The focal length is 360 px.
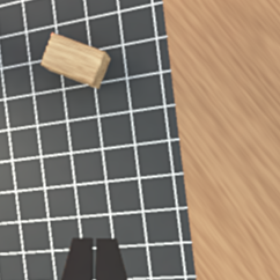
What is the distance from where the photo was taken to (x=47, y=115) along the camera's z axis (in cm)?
36.4

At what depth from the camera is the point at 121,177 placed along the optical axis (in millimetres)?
354

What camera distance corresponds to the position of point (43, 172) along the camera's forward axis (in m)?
0.36

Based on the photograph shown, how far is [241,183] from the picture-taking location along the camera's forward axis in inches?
13.52

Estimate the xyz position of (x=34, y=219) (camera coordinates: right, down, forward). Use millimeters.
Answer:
(-111, 83, 362)

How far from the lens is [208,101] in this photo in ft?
1.15

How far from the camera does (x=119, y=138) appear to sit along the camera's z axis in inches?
14.00

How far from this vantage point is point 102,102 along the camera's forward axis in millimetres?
359

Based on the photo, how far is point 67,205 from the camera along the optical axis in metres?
0.36

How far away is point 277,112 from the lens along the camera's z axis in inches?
13.50
